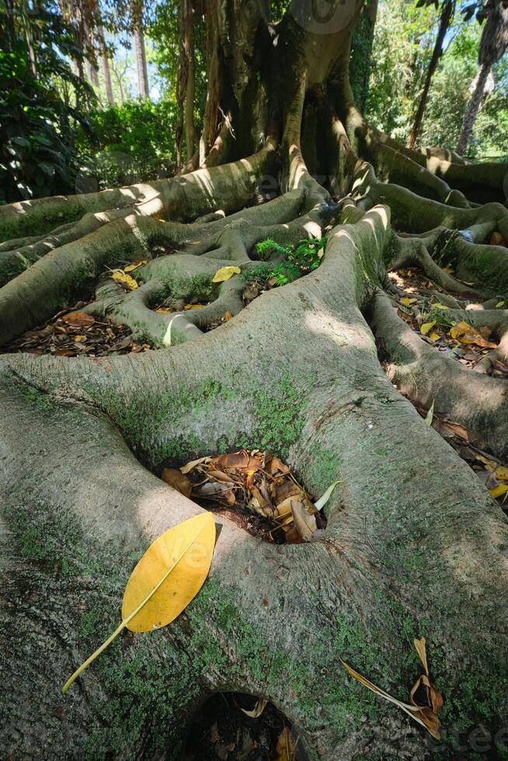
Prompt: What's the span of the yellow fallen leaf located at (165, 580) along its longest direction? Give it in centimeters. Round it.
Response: Roughly 24 cm.

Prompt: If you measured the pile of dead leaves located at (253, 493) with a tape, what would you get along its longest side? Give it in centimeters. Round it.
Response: Roughly 22 cm.

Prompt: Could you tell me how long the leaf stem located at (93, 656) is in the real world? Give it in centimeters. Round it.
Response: Roughly 10 cm.

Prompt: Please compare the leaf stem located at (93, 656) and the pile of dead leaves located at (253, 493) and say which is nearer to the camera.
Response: The leaf stem.

